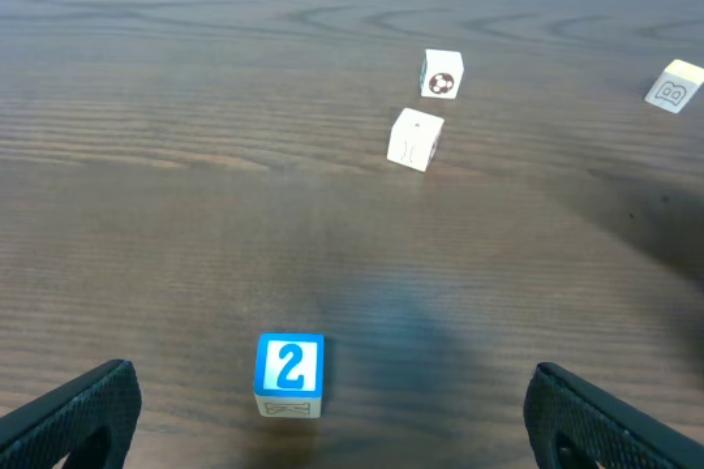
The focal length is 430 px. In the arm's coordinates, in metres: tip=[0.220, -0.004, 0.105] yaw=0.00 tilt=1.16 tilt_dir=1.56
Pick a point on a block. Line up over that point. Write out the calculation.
Block: pixel (290, 351)
Where the gripper would land: below the picture
Error right in the picture ≈ -0.014 m
Error up in the picture ≈ 0.047 m
Picture right, in the arm's axes = (cos(yaw), sin(yaw)) = (cos(0.00), sin(0.00)) = (1.000, 0.000)
Picture up, in the arm's axes = (-sin(yaw), cos(yaw)) = (0.000, 1.000)
Move = error right × picture right + error up × picture up = -0.014 × (1.000, 0.000) + 0.047 × (0.000, 1.000) = (-0.014, 0.047) m
Target = tip + move = (0.220, -0.004) + (-0.014, 0.047) = (0.206, 0.043) m
Length of the move = √((-0.014)² + 0.047²) = 0.049 m
Lined up before moving (within 0.02 m)? 0.049 ≥ 0.02, so no
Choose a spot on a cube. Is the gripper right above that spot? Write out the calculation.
Cube: pixel (443, 67)
Where the gripper would land: below the picture
Error right in the picture ≈ 0.097 m
Error up in the picture ≈ 0.302 m
Picture right, in the arm's axes = (cos(yaw), sin(yaw)) = (cos(0.00), sin(0.00)) = (1.000, 0.000)
Picture up, in the arm's axes = (-sin(yaw), cos(yaw)) = (0.000, 1.000)
Move = error right × picture right + error up × picture up = 0.097 × (1.000, 0.000) + 0.302 × (0.000, 1.000) = (0.097, 0.302) m
Target = tip + move = (0.220, -0.004) + (0.097, 0.302) = (0.317, 0.298) m
Length of the move = √(0.097² + 0.302²) = 0.317 m
Lined up (within 0.02 m)? 0.317 ≥ 0.02, so no
